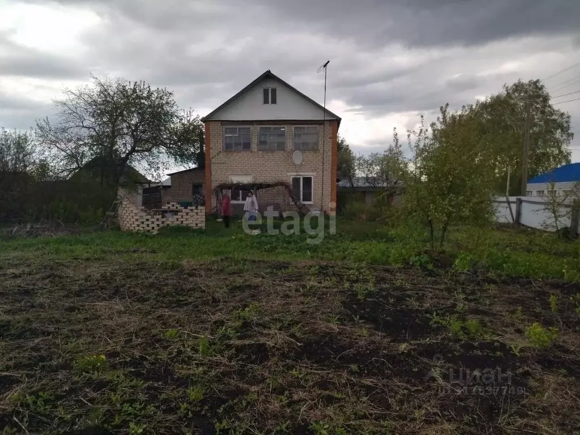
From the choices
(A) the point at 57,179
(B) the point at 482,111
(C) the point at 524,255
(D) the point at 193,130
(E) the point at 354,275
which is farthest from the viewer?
(B) the point at 482,111

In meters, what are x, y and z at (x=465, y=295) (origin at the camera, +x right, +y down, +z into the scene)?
(2.69, 1.20, 5.84)

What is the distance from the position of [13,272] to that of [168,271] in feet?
8.99

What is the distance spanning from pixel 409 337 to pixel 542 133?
1253 inches

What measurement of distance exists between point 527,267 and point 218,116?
1402 centimetres

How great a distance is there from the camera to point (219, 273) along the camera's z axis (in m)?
7.02

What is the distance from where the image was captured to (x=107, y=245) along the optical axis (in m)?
10.0

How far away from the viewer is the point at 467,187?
7.58 m

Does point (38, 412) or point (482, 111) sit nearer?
point (38, 412)

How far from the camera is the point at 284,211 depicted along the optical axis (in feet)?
58.7

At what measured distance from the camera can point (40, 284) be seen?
6211 mm

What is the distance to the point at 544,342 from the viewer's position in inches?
155

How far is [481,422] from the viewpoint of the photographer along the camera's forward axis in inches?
112

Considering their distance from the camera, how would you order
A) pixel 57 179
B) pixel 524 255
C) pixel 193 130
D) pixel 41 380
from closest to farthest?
pixel 41 380
pixel 524 255
pixel 57 179
pixel 193 130

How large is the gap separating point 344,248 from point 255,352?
19.6ft

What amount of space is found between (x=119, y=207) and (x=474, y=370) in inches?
517

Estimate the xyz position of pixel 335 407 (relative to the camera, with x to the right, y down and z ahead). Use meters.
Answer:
(0.36, 1.48, 2.98)

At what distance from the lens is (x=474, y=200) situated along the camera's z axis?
7.45 m

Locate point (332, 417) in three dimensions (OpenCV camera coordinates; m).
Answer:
(0.32, 1.50, 2.87)

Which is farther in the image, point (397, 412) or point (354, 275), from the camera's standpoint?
point (354, 275)

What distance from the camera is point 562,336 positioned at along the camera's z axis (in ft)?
14.3

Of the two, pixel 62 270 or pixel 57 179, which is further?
pixel 57 179

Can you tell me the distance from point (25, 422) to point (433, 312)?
14.4 feet
